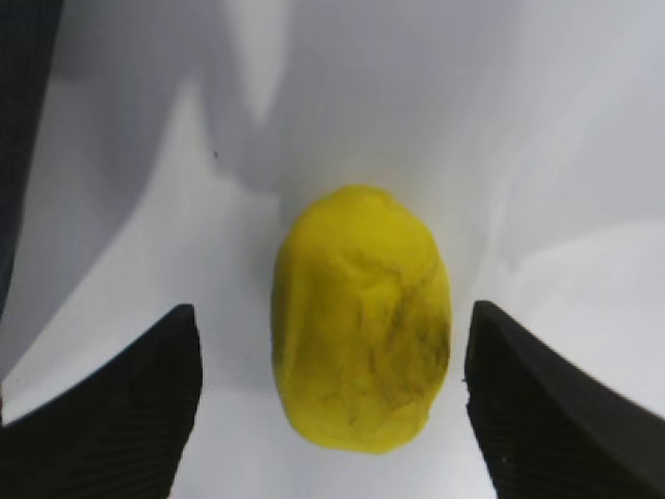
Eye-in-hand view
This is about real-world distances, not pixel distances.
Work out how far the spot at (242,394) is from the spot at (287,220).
Approx. 65 mm
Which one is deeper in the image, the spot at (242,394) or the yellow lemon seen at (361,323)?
The spot at (242,394)
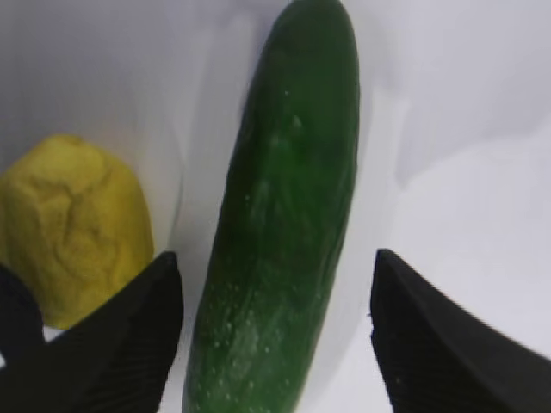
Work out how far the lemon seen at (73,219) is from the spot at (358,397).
Approx. 144 mm
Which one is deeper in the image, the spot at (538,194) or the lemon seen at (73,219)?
The spot at (538,194)
